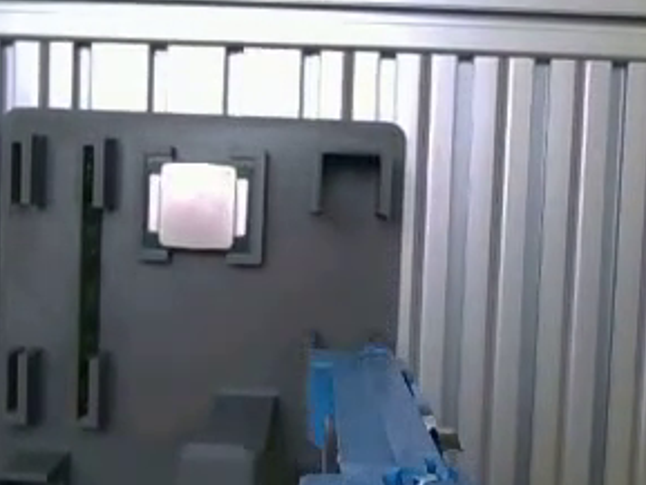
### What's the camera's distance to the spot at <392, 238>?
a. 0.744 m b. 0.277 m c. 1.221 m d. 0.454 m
d

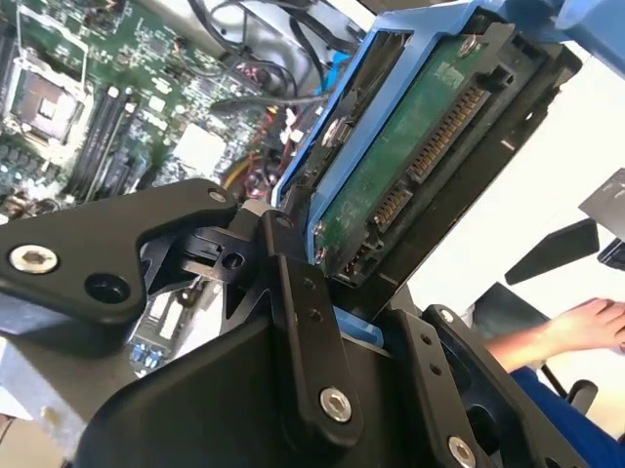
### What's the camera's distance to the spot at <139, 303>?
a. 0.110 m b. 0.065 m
b

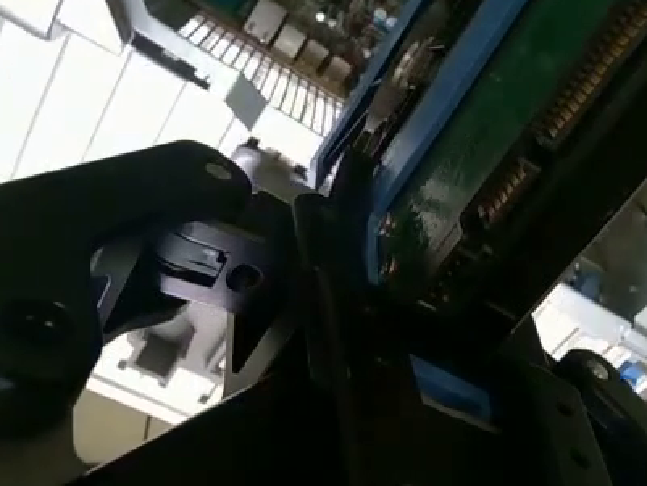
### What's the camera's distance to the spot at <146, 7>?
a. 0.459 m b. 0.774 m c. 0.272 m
c

